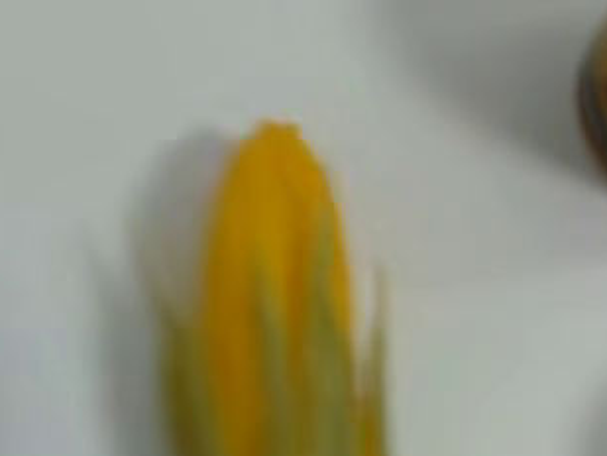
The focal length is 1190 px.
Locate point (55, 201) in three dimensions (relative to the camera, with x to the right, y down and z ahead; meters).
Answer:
(-0.056, -0.006, 0.270)

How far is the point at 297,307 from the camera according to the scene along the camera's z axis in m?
0.252

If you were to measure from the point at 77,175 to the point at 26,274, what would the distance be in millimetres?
26

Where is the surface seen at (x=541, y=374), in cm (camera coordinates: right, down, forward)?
(5.3, 3.3, 27.0)

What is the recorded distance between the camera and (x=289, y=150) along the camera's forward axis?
0.266m

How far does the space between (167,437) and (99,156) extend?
67 millimetres

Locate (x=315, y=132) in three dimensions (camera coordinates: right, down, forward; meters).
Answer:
(0.003, -0.022, 0.279)

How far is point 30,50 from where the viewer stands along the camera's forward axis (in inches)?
10.96

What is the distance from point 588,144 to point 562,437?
6.9 centimetres

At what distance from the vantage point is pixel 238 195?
260mm

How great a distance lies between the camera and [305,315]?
252 millimetres

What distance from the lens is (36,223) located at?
26.8cm

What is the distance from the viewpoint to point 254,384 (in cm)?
24.5

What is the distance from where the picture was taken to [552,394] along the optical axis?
0.269 metres

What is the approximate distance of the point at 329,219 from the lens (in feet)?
0.867

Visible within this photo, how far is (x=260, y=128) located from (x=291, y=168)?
0.015 m

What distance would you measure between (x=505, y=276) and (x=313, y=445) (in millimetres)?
65

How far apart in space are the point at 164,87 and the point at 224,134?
1.8 centimetres
